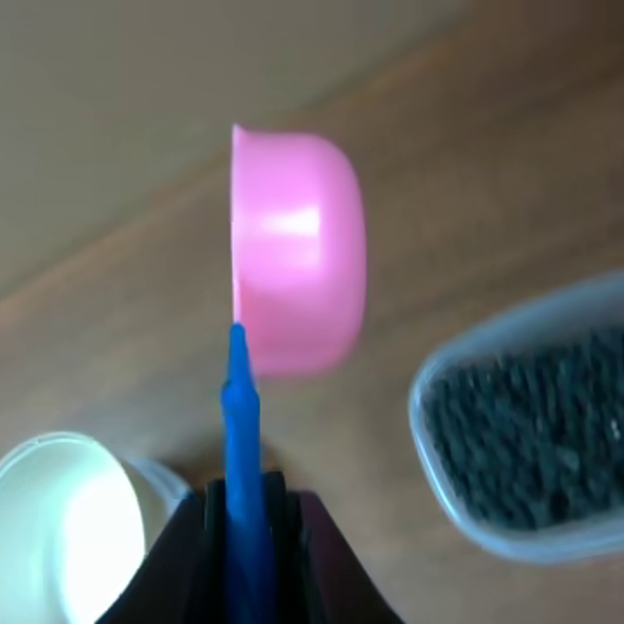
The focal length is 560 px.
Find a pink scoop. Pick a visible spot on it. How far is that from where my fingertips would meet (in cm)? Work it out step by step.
Where the fingertips would meet: pixel (253, 517), depth ≈ 9.5 cm
Pink scoop: pixel (300, 269), depth ≈ 13.4 cm
Ahead = object depth - fingertip depth = 13.4 - 9.5 = 3.9 cm
Right of the fingertips ≈ 1.1 cm
Down from the fingertips ≈ -4.5 cm
Straight-line distance = √(ahead² + right² + down²) = √(3.9² + 1.1² + (-4.5)²) = 6.1 cm
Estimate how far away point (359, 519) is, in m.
0.377
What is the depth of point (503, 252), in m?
0.397
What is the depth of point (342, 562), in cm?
6.8
